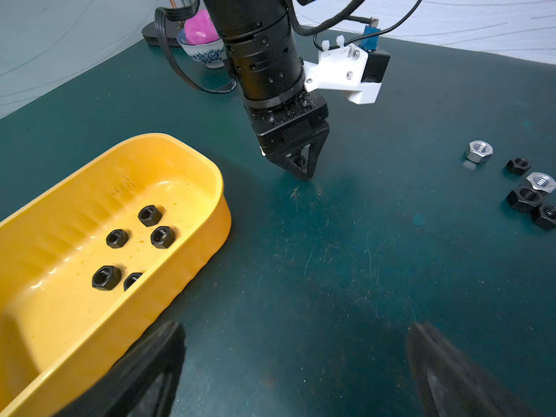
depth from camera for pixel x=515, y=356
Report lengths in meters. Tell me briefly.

Along the camera's viewing axis, pixel x=515, y=356 is 0.175 meters out.

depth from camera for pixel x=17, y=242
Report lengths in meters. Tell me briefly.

Along the camera's viewing axis, pixel x=17, y=242 is 0.242 meters out.

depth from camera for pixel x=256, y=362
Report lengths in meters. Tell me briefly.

Along the camera's viewing axis, pixel x=256, y=362 is 0.196 meters out.

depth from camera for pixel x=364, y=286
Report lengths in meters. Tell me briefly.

Along the camera's viewing axis, pixel x=364, y=286 is 0.219 meters out.

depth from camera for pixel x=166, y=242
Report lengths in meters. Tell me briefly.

Along the camera's viewing axis, pixel x=166, y=242 is 0.262 meters out.

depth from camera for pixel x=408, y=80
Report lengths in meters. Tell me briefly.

Along the camera's viewing axis, pixel x=408, y=80 is 0.404 meters out.

